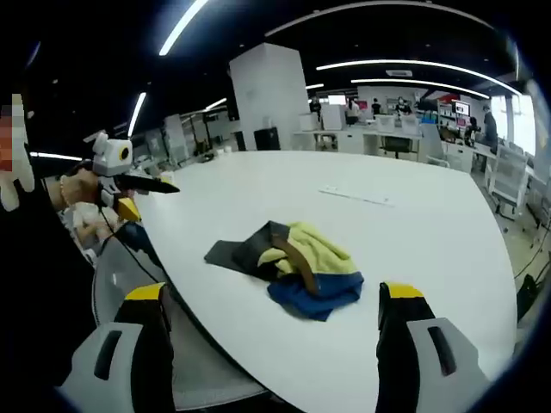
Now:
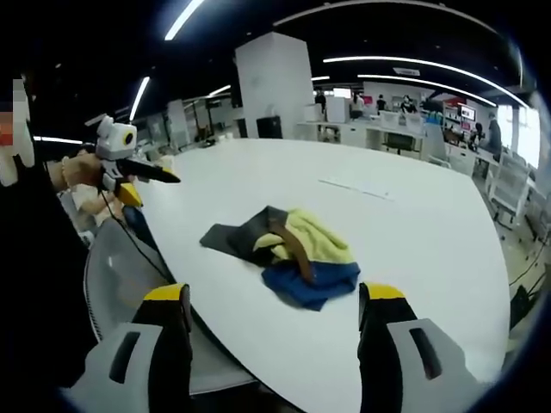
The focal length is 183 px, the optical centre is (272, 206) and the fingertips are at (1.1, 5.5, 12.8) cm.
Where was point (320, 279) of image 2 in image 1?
[324, 290]
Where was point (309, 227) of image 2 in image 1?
[311, 240]
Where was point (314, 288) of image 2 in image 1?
[319, 300]
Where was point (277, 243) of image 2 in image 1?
[281, 257]
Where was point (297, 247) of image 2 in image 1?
[300, 260]
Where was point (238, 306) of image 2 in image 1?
[245, 320]
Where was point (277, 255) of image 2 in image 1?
[281, 270]
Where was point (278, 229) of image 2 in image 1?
[281, 243]
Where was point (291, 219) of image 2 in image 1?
[293, 233]
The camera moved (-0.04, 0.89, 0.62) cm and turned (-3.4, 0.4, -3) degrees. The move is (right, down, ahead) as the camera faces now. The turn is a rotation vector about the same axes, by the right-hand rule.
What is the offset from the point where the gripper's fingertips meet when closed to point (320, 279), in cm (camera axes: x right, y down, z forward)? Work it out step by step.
Same point in image 1: (324, 290)
Lens distortion: small
Without the rotation = (324, 290) rotated by (3.4, -0.4, 3) degrees = (317, 280)
Shift in x = 317 − 320 = -3 px, too small to triangulate
Depth by eye ≈ 27.8 cm
Right of the camera ≈ 7.9 cm
Down from the camera ≈ 12.1 cm
Offset = (right, down, depth) − fingertips = (7.9, 12.1, 27.8) − (1.1, 5.5, 12.8) = (6.8, 6.6, 15.0) cm
Between the fingers? no
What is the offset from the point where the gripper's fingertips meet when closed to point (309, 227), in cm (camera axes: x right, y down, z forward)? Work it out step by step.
Same point in image 1: (311, 240)
Lens distortion: small
Without the rotation = (311, 240) rotated by (3.4, -0.4, 3) degrees = (308, 231)
Shift in y = 231 − 227 = 4 px, too small to triangulate
Depth by eye ≈ 33.5 cm
Right of the camera ≈ 6.8 cm
Down from the camera ≈ 4.0 cm
Offset = (right, down, depth) − fingertips = (6.8, 4.0, 33.5) − (1.1, 5.5, 12.8) = (5.7, -1.5, 20.7) cm
Between the fingers? no
